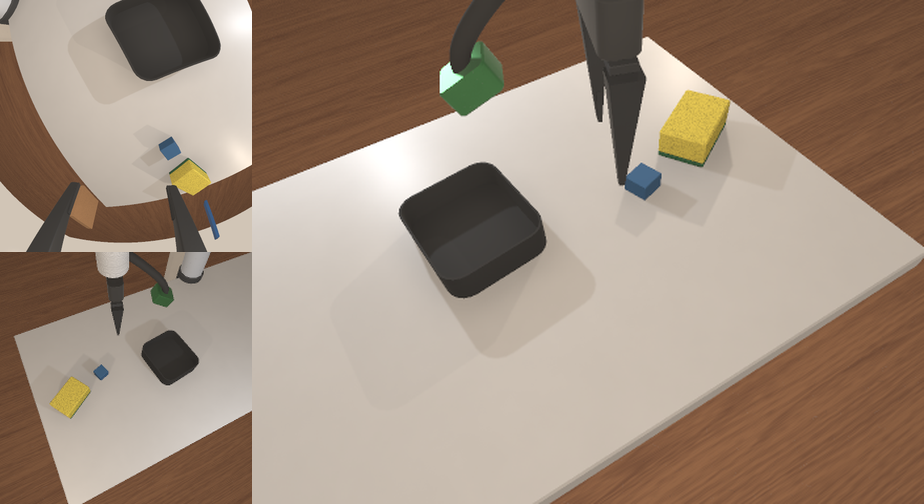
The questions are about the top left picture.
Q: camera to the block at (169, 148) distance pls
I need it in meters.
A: approximately 0.216m
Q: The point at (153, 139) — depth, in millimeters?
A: approximately 235mm
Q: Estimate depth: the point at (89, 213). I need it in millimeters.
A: approximately 1440mm
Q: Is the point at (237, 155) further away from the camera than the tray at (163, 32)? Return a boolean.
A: true
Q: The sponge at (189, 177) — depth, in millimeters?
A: approximately 226mm
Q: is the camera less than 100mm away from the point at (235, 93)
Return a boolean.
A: false
